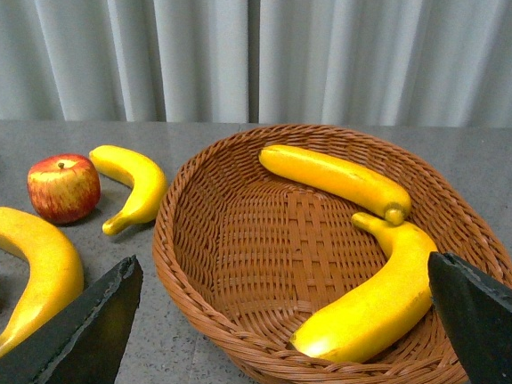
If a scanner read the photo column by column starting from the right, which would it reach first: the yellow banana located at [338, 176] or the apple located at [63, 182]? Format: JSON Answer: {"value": "the yellow banana"}
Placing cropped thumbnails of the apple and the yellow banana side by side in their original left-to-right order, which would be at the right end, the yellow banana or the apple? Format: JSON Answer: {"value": "the yellow banana"}
